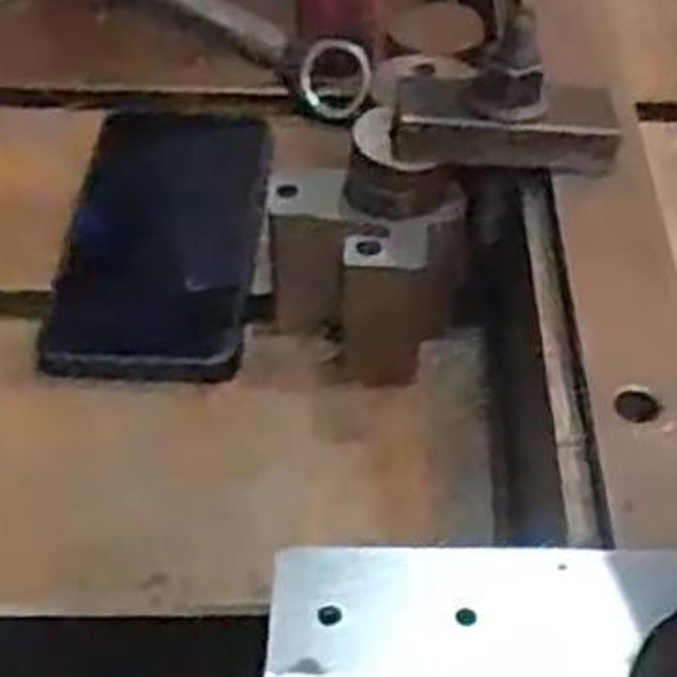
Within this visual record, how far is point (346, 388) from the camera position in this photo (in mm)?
471

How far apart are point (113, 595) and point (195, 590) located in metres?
0.03

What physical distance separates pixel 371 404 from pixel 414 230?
0.07 m

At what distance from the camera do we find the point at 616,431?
0.35 meters

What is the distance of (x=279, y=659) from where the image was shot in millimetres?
295

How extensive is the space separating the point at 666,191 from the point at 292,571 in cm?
33.1

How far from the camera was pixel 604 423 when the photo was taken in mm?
357

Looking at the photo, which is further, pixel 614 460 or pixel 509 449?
pixel 509 449

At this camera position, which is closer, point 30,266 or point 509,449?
point 509,449

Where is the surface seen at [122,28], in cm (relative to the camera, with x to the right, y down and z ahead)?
(-11.1, -15.8, 65.4)

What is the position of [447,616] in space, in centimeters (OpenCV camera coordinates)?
(2.8, 7.2, 30.6)

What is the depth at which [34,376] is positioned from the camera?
0.48 metres

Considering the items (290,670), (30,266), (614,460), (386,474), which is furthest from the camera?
(30,266)

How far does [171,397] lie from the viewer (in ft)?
1.54

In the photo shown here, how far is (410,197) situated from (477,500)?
0.11 meters

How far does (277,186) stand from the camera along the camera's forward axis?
0.47 meters

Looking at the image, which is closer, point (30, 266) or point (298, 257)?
point (298, 257)

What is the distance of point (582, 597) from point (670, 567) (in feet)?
0.08

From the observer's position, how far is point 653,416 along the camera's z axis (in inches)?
14.12

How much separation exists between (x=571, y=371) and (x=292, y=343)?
0.14 m

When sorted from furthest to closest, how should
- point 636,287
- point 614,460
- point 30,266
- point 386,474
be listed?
point 30,266
point 386,474
point 636,287
point 614,460

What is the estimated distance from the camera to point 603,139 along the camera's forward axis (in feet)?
1.44

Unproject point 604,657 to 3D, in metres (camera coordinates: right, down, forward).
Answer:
(0.067, 0.080, 0.294)
